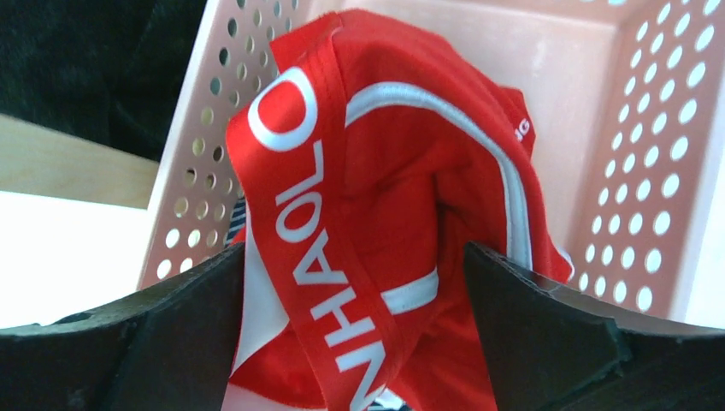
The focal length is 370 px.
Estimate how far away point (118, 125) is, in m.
0.177
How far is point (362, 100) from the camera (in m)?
0.105
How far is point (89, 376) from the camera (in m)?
0.061
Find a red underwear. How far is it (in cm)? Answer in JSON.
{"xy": [376, 171], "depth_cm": 13.2}
